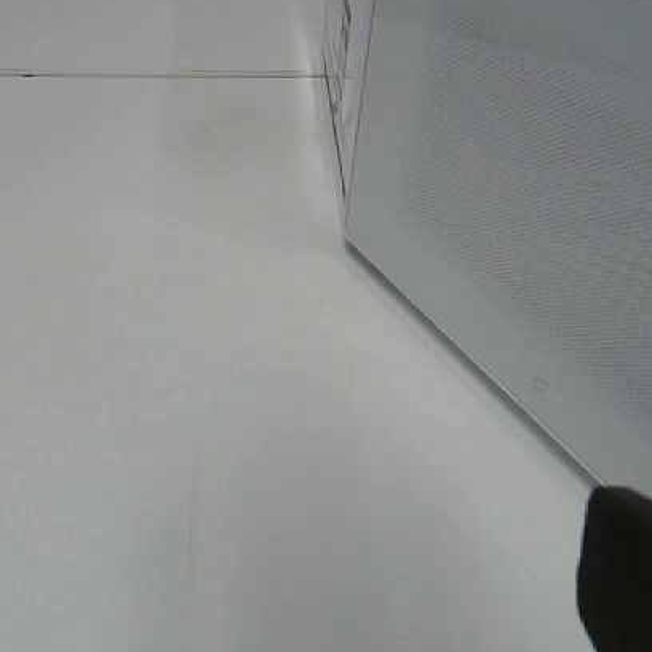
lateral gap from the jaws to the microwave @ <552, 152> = 14 cm to the right
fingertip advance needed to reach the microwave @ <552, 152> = 26 cm
